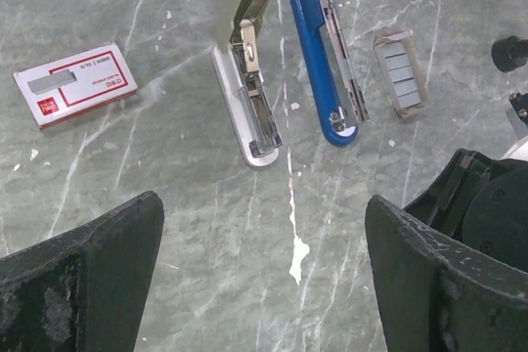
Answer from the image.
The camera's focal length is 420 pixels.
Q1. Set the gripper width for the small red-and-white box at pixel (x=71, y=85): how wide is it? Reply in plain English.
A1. 3.8 centimeters, roughly.

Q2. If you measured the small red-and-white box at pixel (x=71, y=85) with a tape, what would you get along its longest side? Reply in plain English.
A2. Maybe 6.8 centimeters.

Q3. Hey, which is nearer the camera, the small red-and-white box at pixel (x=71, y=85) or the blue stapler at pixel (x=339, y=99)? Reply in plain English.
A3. Should be the small red-and-white box.

